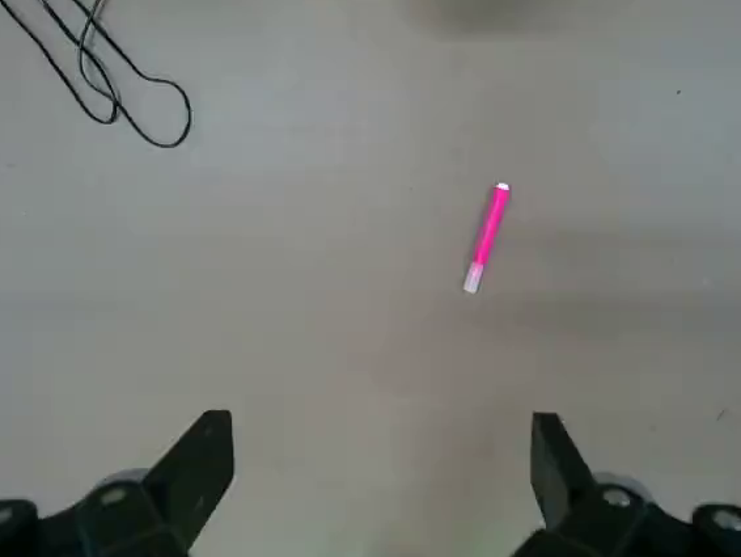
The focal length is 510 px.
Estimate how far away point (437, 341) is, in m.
0.62
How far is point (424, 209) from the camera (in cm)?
59.9
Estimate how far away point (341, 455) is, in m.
0.66
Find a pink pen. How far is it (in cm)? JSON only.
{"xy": [502, 192], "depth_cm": 58.3}
